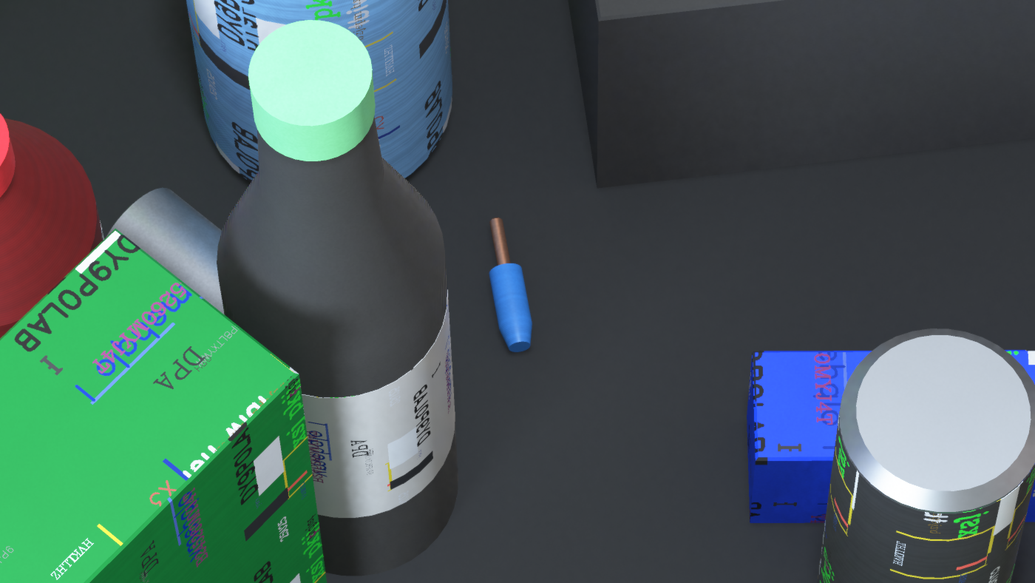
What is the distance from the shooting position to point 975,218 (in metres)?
1.22

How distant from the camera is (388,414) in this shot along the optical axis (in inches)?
42.70

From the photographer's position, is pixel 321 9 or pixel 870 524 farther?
pixel 321 9

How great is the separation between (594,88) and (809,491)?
13.7cm

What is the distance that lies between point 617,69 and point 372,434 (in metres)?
0.15

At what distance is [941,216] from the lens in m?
1.22

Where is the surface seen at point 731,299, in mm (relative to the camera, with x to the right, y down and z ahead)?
(64, 2, 1211)

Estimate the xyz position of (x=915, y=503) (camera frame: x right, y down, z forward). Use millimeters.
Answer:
(102, 54, 1034)

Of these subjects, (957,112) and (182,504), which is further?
(957,112)

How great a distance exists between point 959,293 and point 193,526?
0.947 ft

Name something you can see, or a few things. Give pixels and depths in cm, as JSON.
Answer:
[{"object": "plug", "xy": [509, 294], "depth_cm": 120.1}]

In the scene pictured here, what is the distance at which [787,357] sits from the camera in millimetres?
1153

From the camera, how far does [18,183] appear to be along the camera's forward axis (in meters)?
1.09

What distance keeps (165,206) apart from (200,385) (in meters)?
0.18

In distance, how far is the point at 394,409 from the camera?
3.556 feet

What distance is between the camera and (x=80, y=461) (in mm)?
1010

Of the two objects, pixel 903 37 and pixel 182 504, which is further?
pixel 903 37

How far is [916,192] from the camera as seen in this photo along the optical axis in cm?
122.7
